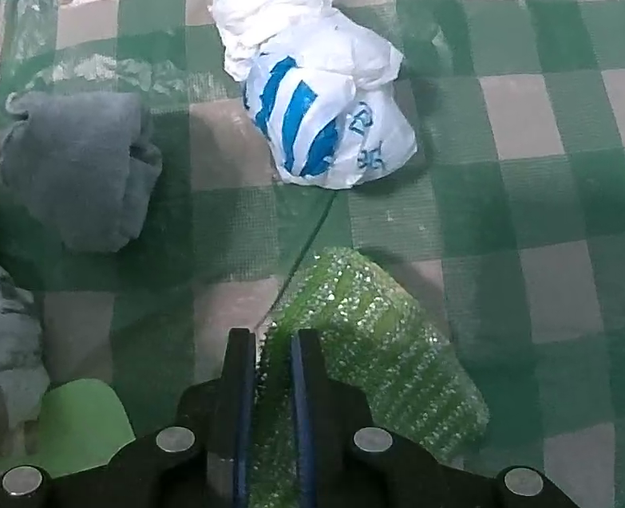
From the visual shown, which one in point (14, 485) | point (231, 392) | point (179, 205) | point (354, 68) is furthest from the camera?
point (179, 205)

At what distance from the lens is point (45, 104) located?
128 mm

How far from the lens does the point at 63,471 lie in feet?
0.490

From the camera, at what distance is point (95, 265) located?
0.554 feet

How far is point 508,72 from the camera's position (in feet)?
0.592

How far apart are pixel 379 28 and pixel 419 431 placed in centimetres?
14.8

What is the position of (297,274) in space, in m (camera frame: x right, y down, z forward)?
(-0.005, 0.007, 0.169)

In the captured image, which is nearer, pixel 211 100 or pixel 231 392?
pixel 231 392

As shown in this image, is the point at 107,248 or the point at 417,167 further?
the point at 417,167

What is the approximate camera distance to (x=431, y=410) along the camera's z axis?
0.466ft

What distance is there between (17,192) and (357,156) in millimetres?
107

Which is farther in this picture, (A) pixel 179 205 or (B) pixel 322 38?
(A) pixel 179 205

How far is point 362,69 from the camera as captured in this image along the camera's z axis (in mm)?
132

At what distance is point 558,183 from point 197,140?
0.140 meters

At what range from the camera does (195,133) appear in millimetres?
178

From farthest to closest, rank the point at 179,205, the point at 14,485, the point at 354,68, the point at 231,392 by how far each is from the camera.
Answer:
the point at 179,205
the point at 354,68
the point at 231,392
the point at 14,485

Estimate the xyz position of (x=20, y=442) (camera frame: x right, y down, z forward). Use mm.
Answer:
(-96, 66, 136)

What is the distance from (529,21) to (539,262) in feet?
0.337

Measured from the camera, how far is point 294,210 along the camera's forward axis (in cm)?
17.4

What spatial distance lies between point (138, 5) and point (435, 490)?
201 mm

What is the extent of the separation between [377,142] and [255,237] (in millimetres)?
57

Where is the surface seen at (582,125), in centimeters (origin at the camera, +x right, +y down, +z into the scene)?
(11.2, -5.0, 17.7)

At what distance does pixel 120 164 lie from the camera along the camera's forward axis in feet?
0.435
